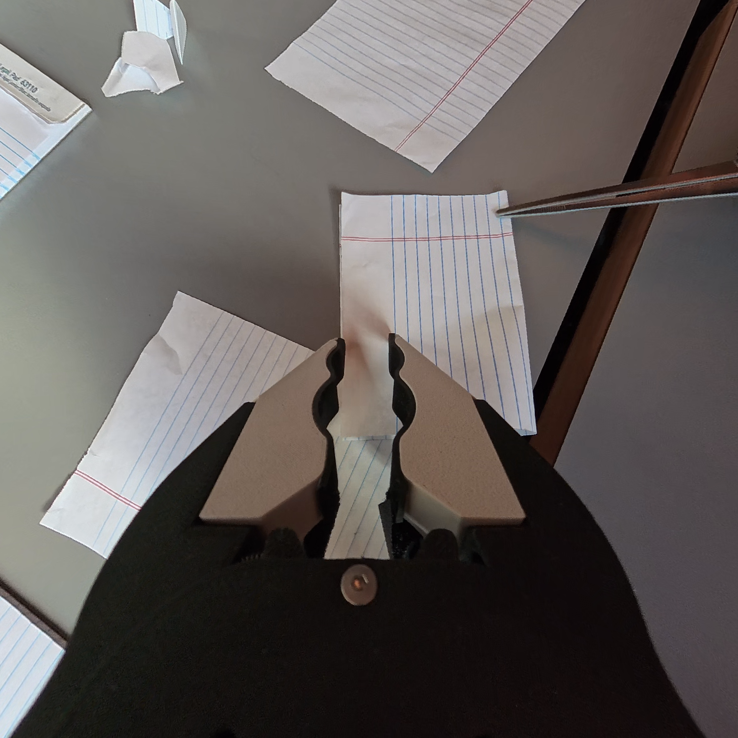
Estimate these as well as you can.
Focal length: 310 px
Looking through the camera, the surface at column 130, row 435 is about 15 centimetres away.
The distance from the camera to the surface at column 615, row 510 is 14 centimetres.
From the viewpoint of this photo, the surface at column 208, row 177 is 18 centimetres away.
